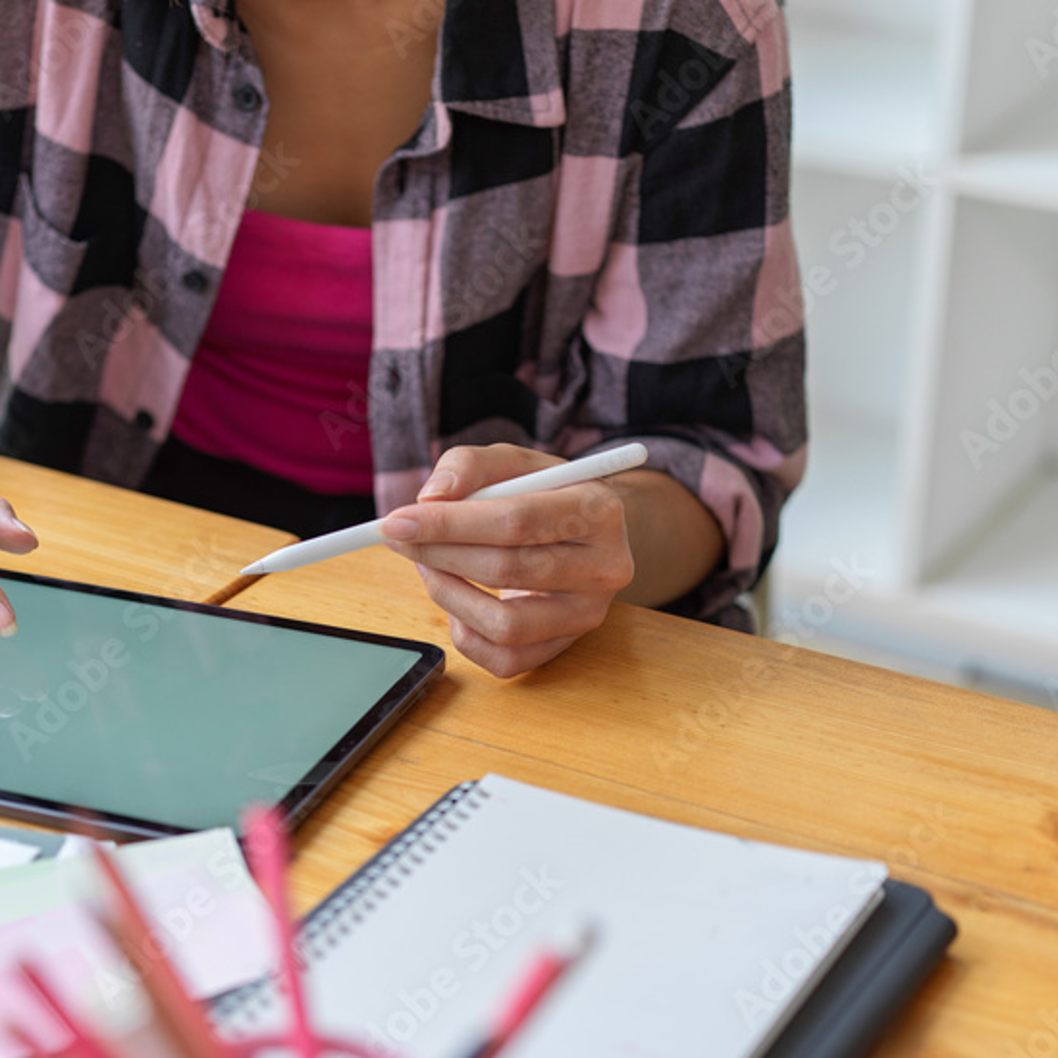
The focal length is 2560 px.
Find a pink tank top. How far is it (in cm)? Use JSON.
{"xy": [288, 357], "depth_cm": 131.3}
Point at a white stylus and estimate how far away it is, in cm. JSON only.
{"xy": [484, 492], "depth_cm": 97.2}
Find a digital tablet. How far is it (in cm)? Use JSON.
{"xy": [79, 710], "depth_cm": 94.0}
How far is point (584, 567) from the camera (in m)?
0.975
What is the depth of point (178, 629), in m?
0.991
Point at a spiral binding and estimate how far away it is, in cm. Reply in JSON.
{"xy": [353, 902], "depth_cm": 81.9}
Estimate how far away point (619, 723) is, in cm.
94.5
